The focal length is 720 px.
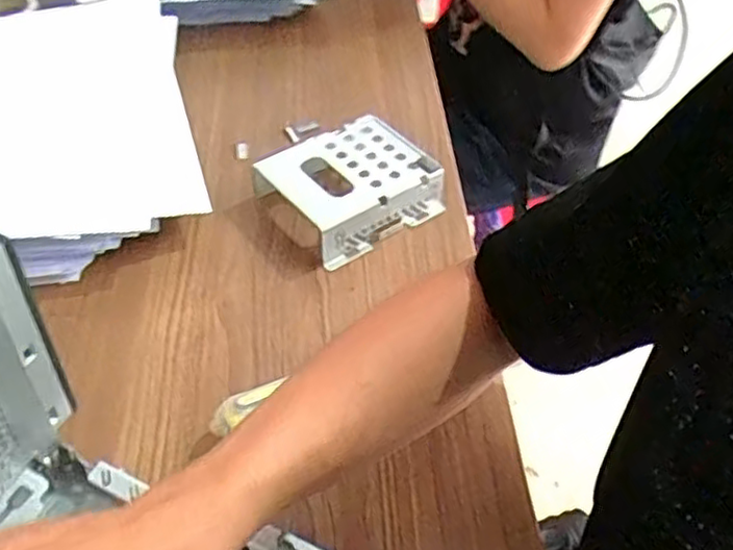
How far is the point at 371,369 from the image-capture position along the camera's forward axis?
1.158 ft

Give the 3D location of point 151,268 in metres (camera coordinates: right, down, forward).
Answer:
(-0.170, -0.005, 0.564)

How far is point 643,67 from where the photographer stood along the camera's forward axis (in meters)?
1.120

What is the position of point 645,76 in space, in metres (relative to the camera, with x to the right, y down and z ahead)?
(0.437, -0.311, 1.135)

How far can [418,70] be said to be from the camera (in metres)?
0.794

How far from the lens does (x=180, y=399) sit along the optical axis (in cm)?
48.3

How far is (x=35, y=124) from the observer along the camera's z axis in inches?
36.91

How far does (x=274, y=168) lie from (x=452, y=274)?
0.795 ft

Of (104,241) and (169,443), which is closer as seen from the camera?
(169,443)

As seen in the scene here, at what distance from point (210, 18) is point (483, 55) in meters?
0.410

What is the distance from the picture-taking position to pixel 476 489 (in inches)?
17.60

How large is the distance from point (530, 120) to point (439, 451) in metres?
0.655

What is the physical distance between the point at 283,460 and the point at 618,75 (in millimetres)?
919

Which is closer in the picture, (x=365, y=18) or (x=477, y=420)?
(x=477, y=420)

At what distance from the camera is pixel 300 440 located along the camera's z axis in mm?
319

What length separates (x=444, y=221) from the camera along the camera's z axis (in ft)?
2.063

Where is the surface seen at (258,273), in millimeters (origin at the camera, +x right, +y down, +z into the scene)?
(-85, -1, 566)

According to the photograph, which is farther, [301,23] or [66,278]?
[301,23]

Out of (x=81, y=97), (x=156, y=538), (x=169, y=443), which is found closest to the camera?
(x=156, y=538)

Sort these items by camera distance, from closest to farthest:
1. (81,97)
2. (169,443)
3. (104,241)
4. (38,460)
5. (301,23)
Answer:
(38,460) < (169,443) < (104,241) < (301,23) < (81,97)

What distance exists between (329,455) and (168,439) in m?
0.168

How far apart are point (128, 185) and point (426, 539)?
3.095 feet

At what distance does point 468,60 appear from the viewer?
1050 mm
